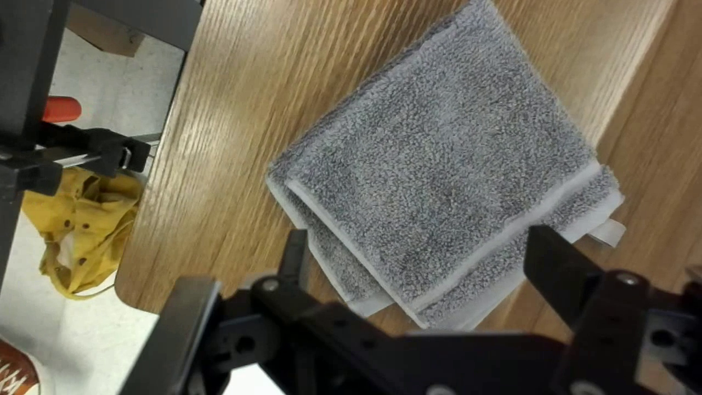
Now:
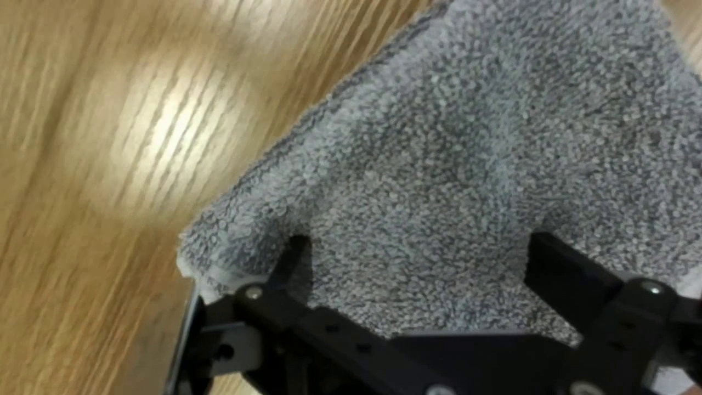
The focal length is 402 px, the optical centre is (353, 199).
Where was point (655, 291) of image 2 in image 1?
on the gripper
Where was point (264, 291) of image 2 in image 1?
on the gripper
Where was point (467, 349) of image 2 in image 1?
on the gripper
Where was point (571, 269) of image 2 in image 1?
on the gripper
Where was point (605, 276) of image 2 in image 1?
on the gripper
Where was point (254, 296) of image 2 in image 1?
on the gripper
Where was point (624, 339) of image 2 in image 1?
on the gripper
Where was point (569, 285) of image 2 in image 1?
on the gripper
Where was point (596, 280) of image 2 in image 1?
on the gripper
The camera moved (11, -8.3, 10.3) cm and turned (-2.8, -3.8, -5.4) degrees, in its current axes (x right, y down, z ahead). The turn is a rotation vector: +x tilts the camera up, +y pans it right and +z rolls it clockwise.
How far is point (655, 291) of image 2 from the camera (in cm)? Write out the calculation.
In image 1: it moves with the camera, so can't triangulate
Depth ≈ 11.5 cm
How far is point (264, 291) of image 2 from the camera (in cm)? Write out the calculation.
In image 1: it moves with the camera, so can't triangulate
Depth ≈ 11.1 cm
